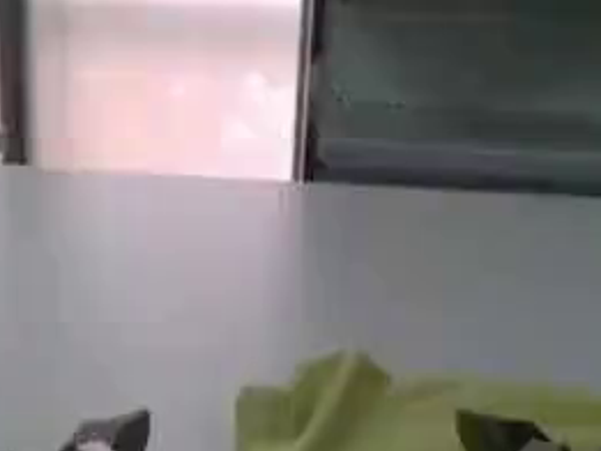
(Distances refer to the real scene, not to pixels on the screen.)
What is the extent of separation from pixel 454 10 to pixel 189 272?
1216mm

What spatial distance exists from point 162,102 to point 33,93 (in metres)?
0.313

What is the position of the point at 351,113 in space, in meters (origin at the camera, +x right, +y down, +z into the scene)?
(0.093, -0.209, 1.439)

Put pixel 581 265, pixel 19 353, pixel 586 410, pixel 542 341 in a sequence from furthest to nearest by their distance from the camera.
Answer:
pixel 581 265 → pixel 542 341 → pixel 19 353 → pixel 586 410

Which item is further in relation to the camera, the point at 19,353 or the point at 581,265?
the point at 581,265

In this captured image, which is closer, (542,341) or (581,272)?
(542,341)

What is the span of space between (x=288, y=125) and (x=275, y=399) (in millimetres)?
1512

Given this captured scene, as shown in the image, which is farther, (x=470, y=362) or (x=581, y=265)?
(x=581, y=265)

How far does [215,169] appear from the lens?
180.2 cm

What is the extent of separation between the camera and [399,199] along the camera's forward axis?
2.096 ft

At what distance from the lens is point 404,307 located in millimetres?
407

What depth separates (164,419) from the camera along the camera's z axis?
282mm

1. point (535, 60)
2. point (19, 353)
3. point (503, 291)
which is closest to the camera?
point (19, 353)

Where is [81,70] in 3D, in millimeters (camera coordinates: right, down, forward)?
(-514, -365, 1762)

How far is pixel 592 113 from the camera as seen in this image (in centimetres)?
156.8

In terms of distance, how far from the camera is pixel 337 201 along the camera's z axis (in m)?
0.618

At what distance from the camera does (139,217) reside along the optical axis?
53.9 centimetres

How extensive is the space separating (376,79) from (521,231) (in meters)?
1.023

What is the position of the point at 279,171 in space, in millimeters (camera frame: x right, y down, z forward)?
(-51, -127, 1791)

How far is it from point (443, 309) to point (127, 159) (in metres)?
1.506

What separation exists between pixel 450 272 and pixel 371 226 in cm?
9.7

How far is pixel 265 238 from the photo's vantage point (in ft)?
1.672

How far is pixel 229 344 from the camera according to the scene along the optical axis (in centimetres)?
34.9
